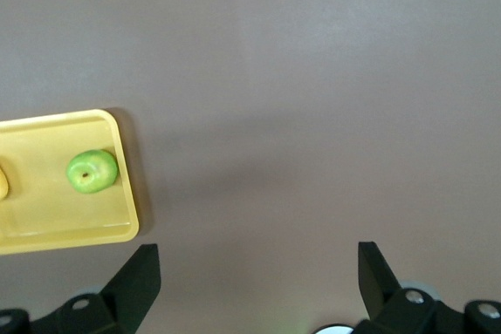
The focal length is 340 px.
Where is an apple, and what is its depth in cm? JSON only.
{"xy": [92, 172], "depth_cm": 59.1}
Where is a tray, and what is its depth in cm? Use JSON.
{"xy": [45, 215], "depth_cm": 68.3}
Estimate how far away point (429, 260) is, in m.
0.669
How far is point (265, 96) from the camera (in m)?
0.623
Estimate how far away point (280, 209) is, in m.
0.663
